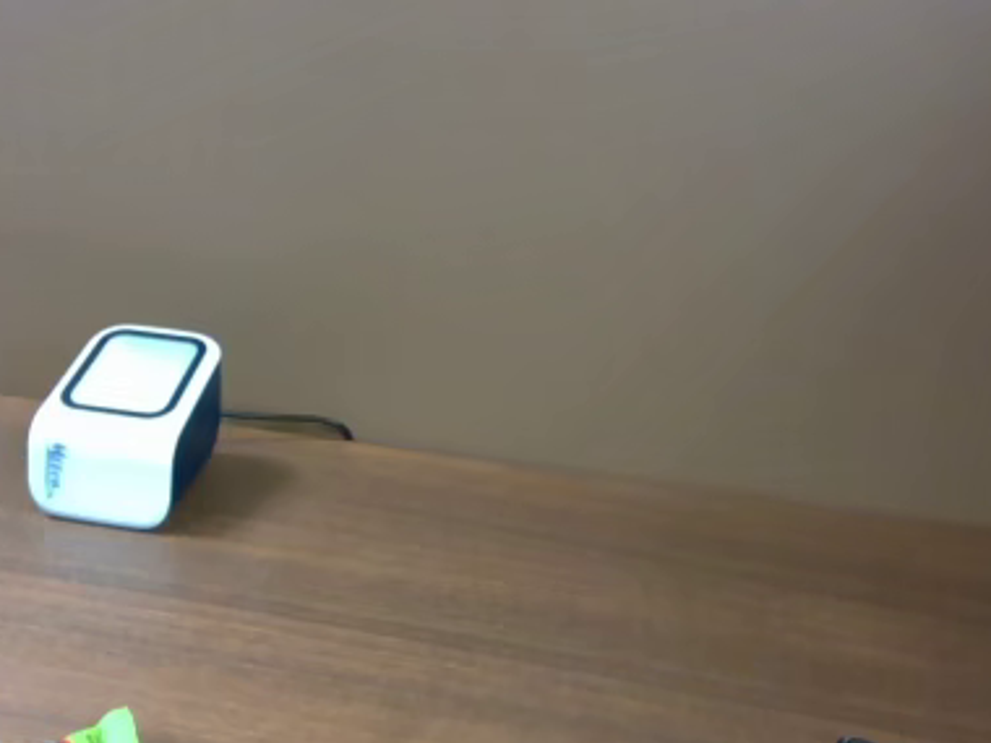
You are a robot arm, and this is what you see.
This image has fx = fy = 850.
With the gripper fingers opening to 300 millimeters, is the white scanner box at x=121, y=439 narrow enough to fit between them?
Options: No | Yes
Yes
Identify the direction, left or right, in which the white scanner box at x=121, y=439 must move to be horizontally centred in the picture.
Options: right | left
right
